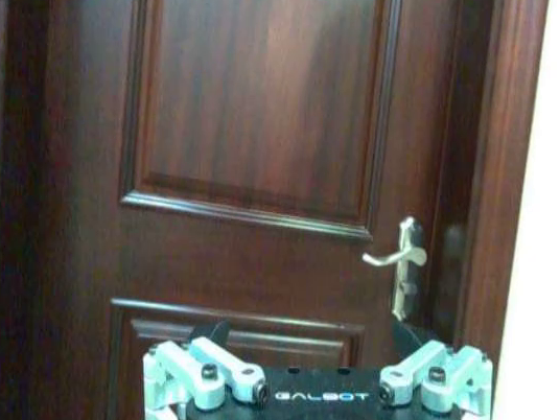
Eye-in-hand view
### what is distance of the surface at (485, 150) to the camera
Roughly is fine.
516 mm

### Any idea how far the surface at (447, 10) is from the surface at (516, 83)? Roughly is fine.
167 mm

### camera to the surface at (152, 227) distance pls
Roughly is fine.
563 mm

### Depth to the surface at (28, 417), please. Roughly is fine.
543 mm

### camera to the surface at (516, 83) longer than camera to the surface at (447, 10)? Write 1 for yes and 0 for no.
0

### distance from camera to the surface at (131, 249)? Roughly is fine.
560 mm

### What's the z-distance of the surface at (48, 75) from the camera? Roughly is fine.
527 mm

